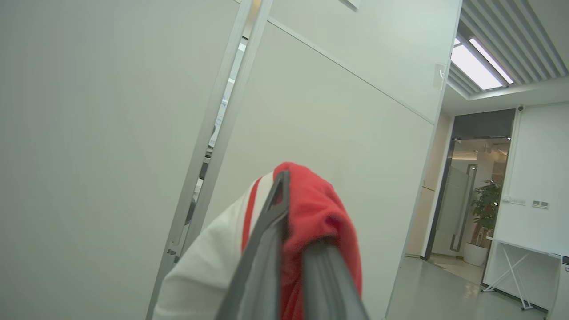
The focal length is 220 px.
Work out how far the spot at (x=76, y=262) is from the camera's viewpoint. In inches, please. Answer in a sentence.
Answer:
Looking through the camera, the spot at (x=76, y=262) is about 21.1 in away.
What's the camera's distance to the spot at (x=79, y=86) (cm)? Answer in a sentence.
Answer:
The spot at (x=79, y=86) is at a depth of 51.8 cm.
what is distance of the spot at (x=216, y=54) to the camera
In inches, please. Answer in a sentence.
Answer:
The spot at (x=216, y=54) has a depth from the camera of 25.4 in.
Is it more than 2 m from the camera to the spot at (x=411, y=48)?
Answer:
no
